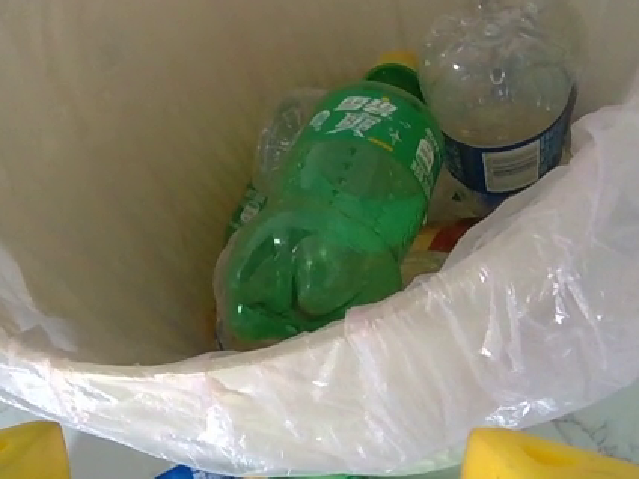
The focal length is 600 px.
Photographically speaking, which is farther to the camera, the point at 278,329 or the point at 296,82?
the point at 296,82

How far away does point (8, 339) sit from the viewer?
14.0cm

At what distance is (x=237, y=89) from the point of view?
35.9 cm

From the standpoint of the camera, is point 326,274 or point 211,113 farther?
point 211,113

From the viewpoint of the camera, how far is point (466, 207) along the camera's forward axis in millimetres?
333

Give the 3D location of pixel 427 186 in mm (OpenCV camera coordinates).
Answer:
(41, -21, 233)

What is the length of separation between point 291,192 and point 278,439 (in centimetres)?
9.4

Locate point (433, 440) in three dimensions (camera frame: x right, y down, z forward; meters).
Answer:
(0.027, 0.048, 0.147)

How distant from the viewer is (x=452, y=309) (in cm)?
11.7

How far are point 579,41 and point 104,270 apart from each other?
23.2cm

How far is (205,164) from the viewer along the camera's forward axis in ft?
1.22

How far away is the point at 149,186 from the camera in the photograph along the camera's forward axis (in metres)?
0.34

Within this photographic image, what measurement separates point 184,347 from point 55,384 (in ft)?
0.66

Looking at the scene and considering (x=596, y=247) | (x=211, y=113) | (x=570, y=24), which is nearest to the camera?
(x=596, y=247)

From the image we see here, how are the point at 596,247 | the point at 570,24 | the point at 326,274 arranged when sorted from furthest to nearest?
1. the point at 570,24
2. the point at 326,274
3. the point at 596,247

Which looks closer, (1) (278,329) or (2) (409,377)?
(2) (409,377)

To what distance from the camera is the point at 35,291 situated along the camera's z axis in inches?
8.79

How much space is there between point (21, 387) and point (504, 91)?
8.00 inches

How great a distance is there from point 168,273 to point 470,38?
0.697ft

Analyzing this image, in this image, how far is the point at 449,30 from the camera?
245 mm

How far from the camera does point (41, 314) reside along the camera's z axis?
206 millimetres

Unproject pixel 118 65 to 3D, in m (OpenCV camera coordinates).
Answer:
(-0.105, -0.091, 0.300)

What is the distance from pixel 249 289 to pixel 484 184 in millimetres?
149
